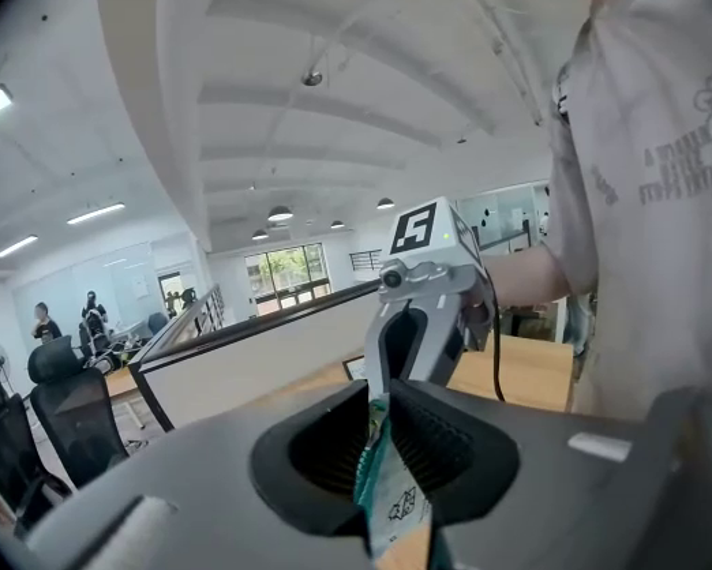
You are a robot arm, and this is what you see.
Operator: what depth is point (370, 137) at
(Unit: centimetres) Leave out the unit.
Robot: 440.1
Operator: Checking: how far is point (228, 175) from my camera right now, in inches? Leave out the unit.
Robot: 173.4
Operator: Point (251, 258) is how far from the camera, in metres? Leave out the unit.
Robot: 6.665
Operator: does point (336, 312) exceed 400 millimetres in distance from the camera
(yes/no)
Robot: yes
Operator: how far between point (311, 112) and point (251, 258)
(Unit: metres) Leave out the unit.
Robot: 4.968
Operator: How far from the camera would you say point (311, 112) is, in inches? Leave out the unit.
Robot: 122.1
